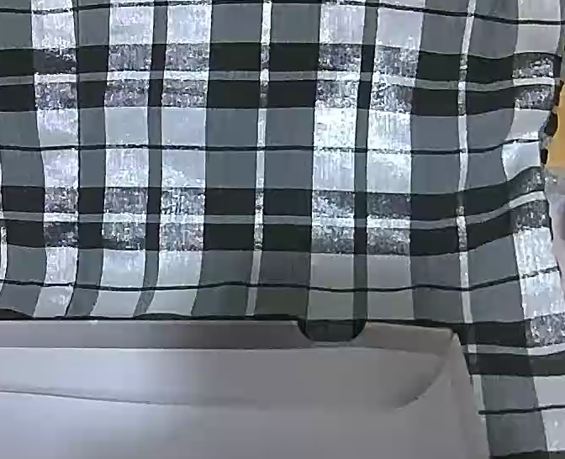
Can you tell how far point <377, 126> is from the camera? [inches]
10.1 inches
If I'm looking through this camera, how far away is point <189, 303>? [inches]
9.7 inches
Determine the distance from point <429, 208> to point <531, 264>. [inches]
1.9 inches
